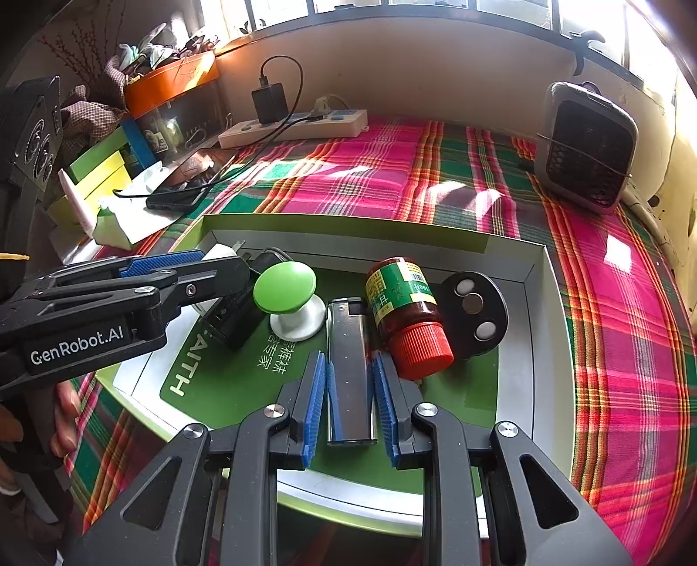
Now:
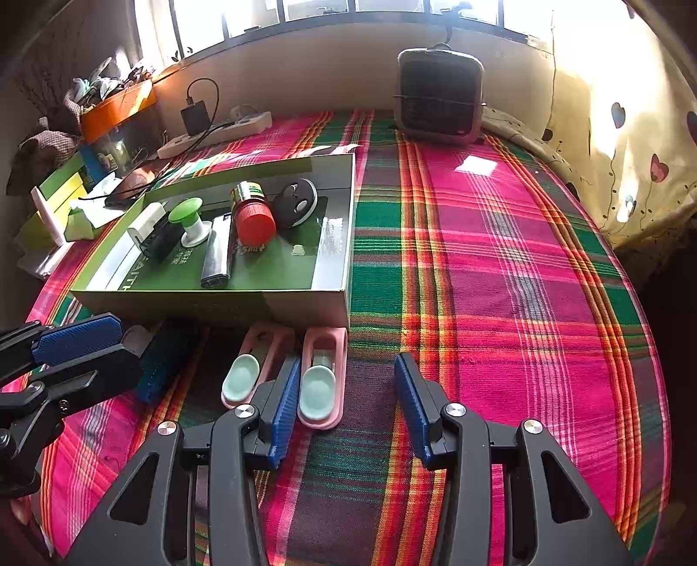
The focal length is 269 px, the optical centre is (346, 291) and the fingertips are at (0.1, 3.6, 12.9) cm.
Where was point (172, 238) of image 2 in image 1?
[253, 314]
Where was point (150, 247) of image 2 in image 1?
[220, 332]
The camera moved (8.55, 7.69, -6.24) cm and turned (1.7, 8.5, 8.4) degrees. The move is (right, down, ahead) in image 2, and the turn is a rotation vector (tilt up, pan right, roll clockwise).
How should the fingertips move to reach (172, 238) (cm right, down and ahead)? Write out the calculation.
In image 1: (253, 314)
Lens distortion: too large to triangulate
Estimated depth ~ 20.1 cm
Right of the camera ~ -15.7 cm
Down from the camera ~ -4.8 cm
From the fingertips = (right, down, depth) - fingertips = (-15.7, -4.8, 20.1) - (0.1, 3.6, 12.9) = (-15.8, -8.4, 7.2) cm
Is that point where the fingertips would close? no
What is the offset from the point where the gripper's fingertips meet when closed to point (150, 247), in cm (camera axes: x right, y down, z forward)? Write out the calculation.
In image 1: (220, 332)
Lens distortion: too large to triangulate
Estimated depth ~ 18.4 cm
Right of the camera ~ -16.8 cm
Down from the camera ~ -3.8 cm
From the fingertips = (right, down, depth) - fingertips = (-16.8, -3.8, 18.4) - (0.1, 3.6, 12.9) = (-16.9, -7.4, 5.5) cm
Is that point where the fingertips would close? no
